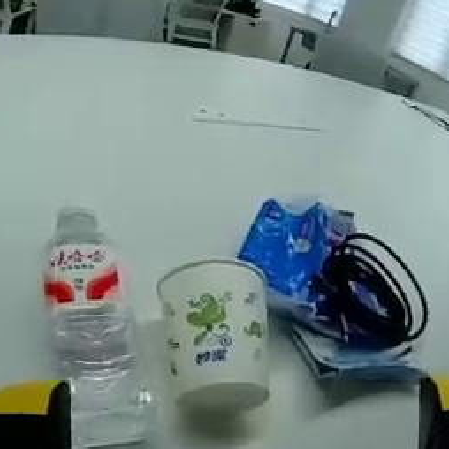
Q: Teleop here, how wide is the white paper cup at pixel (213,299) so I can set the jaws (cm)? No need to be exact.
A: roughly 6 cm
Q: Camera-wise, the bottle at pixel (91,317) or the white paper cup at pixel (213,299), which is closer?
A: The bottle is nearer.
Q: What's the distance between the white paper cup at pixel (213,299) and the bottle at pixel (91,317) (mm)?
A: Looks like 70 mm.
